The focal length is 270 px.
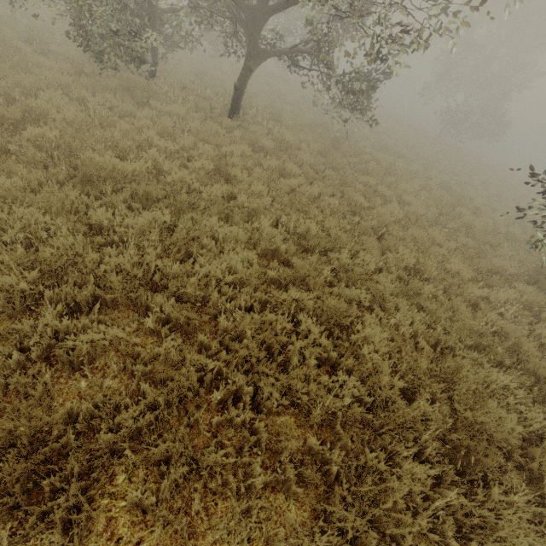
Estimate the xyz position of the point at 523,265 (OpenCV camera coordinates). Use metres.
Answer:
(8.11, -0.23, 8.84)

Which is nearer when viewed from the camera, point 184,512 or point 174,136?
point 184,512

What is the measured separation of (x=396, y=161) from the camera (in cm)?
1574

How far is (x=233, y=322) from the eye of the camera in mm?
3758

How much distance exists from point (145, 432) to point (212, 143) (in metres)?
7.18

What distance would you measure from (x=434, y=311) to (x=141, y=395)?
17.5 feet

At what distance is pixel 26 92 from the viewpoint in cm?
673

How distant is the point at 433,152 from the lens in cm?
2270

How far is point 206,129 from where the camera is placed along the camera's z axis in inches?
329

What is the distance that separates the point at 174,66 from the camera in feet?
47.9

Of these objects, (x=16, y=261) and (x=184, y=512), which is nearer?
(x=184, y=512)

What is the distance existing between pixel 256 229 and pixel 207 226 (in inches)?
41.0

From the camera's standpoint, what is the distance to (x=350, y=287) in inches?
200

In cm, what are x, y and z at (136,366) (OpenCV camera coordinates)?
(-147, 101, 296)

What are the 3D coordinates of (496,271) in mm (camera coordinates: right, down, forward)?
(6405, -37, 7809)

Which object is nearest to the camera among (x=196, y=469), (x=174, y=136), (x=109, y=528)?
(x=109, y=528)

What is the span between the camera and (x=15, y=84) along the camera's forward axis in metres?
6.80

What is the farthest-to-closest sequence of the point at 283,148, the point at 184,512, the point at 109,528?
the point at 283,148 → the point at 184,512 → the point at 109,528

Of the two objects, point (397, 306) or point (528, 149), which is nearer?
point (397, 306)

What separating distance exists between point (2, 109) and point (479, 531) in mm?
9587

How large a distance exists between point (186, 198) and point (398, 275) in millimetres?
4849

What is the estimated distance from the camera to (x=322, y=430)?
3.32m
